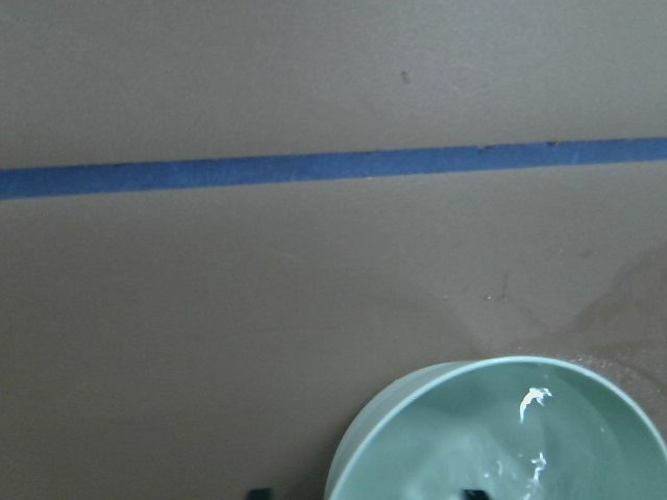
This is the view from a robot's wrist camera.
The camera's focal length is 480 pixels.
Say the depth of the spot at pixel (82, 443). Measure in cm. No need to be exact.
about 16cm
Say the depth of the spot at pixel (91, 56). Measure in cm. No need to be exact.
about 16cm
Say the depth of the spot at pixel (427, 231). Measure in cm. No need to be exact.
about 18cm
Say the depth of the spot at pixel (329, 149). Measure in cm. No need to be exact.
about 18cm
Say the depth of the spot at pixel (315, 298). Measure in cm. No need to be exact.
about 18cm
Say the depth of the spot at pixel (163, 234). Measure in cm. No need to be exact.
about 17cm
